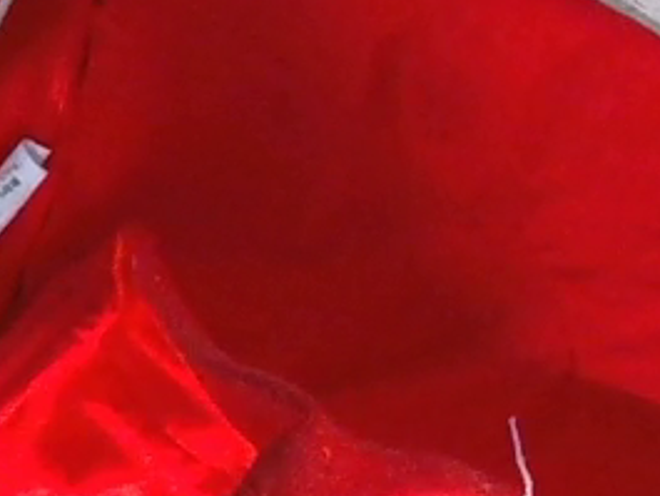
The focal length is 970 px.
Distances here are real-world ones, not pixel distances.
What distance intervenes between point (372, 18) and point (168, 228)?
87 millimetres

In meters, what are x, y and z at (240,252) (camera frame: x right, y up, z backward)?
(-0.027, -0.001, -0.285)

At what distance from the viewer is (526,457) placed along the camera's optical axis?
1.087 feet

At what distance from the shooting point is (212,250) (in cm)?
28.1

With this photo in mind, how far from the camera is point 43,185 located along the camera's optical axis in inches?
10.06

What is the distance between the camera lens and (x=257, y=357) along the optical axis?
0.943ft

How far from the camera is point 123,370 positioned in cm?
25.8

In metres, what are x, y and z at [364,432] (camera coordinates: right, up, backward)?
(0.010, -0.057, -0.305)

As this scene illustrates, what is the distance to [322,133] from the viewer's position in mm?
290

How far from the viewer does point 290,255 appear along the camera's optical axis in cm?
29.1

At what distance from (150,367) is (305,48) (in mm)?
102

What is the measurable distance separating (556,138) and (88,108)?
0.499 ft

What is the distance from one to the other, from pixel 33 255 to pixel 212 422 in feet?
0.219

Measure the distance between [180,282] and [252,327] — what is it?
0.026 meters

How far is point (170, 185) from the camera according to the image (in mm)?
273

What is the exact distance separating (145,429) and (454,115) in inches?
5.29

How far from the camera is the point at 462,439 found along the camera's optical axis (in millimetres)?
320

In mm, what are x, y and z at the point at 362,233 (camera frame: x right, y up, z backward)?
(9, 5, -300)
